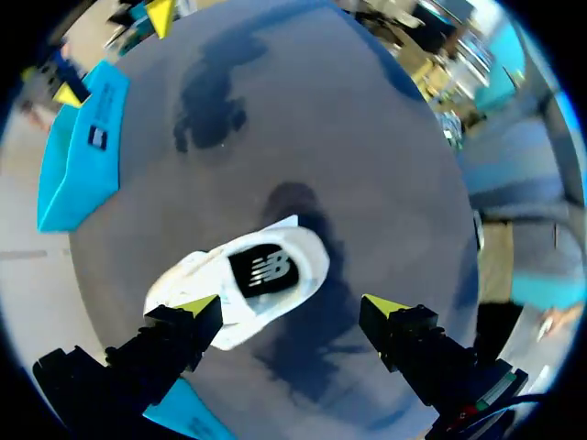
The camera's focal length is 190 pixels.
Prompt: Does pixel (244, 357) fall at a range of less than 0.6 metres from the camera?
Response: yes

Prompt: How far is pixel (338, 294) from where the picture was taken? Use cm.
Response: Its depth is about 25.8 centimetres.

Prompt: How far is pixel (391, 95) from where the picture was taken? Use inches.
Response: Maybe 10.5 inches.

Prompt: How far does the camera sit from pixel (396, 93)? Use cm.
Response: 26.5 centimetres, roughly.

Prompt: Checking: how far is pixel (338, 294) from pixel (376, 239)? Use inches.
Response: 3.8 inches or so.

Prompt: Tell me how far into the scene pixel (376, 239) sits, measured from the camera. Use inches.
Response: It's 10.2 inches away.

